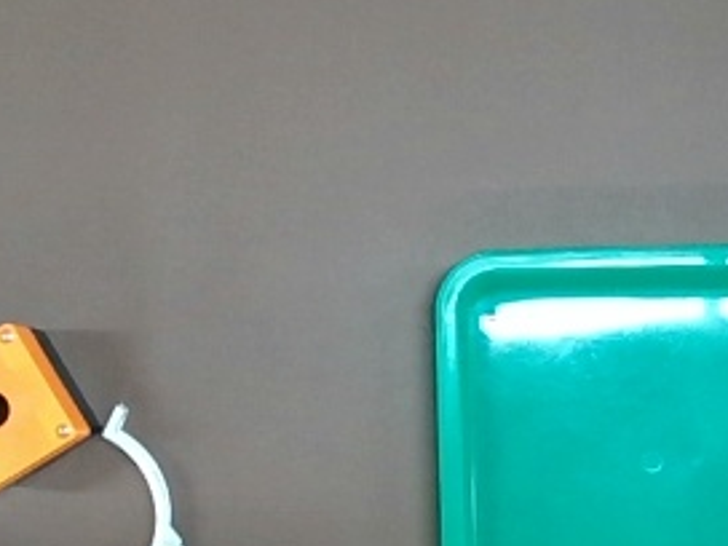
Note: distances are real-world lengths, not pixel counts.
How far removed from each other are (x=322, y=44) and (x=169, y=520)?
0.317 m

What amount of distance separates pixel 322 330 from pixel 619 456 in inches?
8.03

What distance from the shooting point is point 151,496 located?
64.5cm

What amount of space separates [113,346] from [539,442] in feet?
0.906

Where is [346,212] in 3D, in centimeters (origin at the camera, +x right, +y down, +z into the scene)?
(-1.1, -3.7, 66.5)

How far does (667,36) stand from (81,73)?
14.77 inches

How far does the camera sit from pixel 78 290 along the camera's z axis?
0.660 m

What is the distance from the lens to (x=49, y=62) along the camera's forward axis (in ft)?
2.221

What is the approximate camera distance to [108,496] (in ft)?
2.116

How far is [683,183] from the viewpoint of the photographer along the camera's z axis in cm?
66.6

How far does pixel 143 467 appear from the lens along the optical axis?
0.631 meters

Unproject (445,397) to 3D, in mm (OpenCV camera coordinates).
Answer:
(50, 77, 629)

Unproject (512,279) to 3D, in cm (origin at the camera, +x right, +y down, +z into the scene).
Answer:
(9.2, 0.5, 64.6)

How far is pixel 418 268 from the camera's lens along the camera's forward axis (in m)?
0.660

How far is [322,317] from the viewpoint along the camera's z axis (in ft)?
2.157

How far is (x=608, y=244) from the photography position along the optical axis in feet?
2.170

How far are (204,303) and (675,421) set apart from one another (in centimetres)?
30.7

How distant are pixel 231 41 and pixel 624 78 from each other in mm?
252
